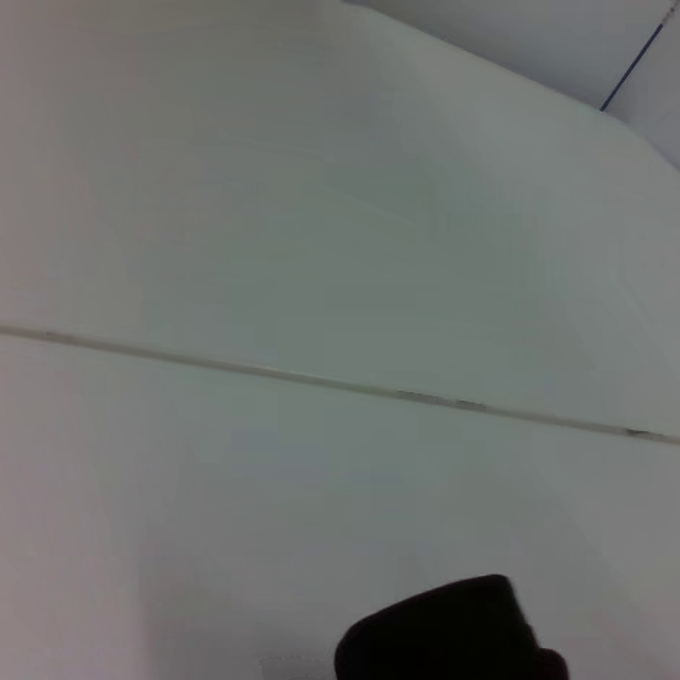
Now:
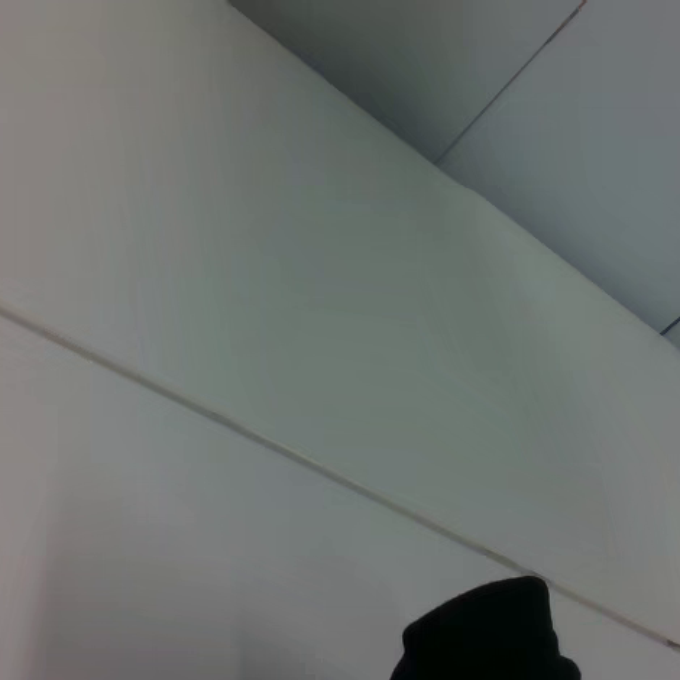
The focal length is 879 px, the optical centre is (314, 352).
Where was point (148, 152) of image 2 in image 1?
out of view
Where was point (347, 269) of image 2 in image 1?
[213, 130]
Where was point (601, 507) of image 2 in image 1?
[541, 312]
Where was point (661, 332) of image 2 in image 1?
[601, 107]
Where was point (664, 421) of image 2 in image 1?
[612, 202]
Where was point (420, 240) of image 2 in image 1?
[304, 78]
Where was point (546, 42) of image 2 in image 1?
out of view
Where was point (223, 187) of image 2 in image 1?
[42, 73]
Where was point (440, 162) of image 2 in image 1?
out of view
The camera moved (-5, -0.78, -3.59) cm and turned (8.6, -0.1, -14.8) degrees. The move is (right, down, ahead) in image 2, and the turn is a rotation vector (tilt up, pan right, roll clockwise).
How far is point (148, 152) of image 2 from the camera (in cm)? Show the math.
Same point in image 1: out of view, so can't triangulate
Estimated depth ≈ 43.9 cm
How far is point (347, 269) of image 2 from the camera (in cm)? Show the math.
Same point in image 1: (213, 130)
Lens distortion: small
Without the rotation = (213, 130) rotated by (-8.6, 0.1, 14.8) degrees = (259, 247)
Parallax in x = 259 − 347 = -88 px
Pixels from centre = 259 − 314 = -55 px
Depth = (focal length × move right − pixels from centre × move ahead) / parallax = (879 × (-5) − (-55) × (-3.59)) / (-88) = (-4395 − 197.45) / (-88) = -4592.45 / (-88) = 52.2 cm
